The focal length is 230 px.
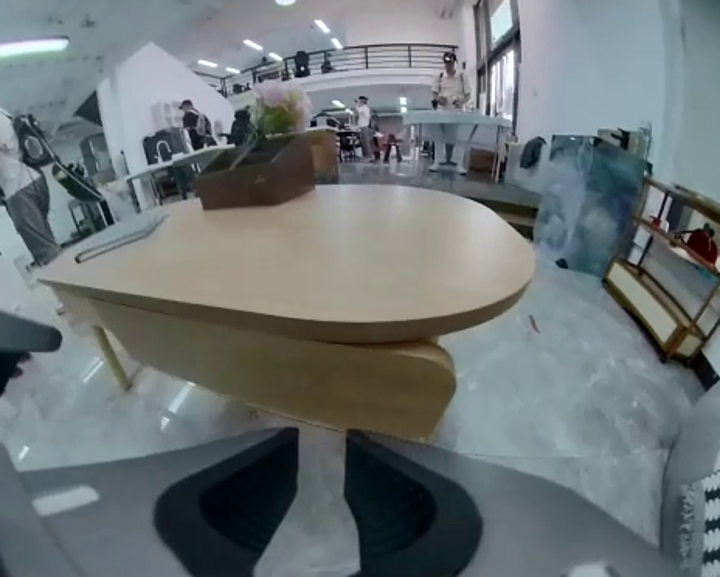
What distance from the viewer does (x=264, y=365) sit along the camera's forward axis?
0.16 m

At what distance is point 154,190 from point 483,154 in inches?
192.11

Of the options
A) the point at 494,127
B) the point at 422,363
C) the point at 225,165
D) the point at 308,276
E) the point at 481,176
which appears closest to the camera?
the point at 422,363

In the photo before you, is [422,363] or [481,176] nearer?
[422,363]

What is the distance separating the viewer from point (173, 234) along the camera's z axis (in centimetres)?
27.7

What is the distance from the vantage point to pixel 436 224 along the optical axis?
26.6cm

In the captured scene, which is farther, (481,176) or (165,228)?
(481,176)

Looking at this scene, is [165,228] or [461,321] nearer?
[461,321]

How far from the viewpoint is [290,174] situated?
389 millimetres

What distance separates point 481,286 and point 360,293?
3.23 inches

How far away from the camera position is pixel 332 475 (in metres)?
0.39

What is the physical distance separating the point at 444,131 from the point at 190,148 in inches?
140.70

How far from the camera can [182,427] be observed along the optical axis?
0.42 metres

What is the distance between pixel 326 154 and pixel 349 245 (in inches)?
86.23

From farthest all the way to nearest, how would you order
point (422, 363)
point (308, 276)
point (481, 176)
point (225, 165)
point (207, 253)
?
point (481, 176)
point (225, 165)
point (207, 253)
point (308, 276)
point (422, 363)

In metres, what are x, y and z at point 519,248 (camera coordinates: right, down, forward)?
(0.158, -0.041, 0.216)

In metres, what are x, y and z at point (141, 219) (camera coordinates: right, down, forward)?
(-0.454, -0.162, 0.367)

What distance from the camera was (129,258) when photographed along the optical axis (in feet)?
0.71

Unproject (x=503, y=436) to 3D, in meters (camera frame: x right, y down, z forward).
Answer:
(0.353, 0.338, 0.459)

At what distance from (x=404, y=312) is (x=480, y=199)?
217.4 cm

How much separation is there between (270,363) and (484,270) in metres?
0.17

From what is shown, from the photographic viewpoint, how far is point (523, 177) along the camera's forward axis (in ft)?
7.63

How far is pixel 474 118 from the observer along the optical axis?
2255 mm
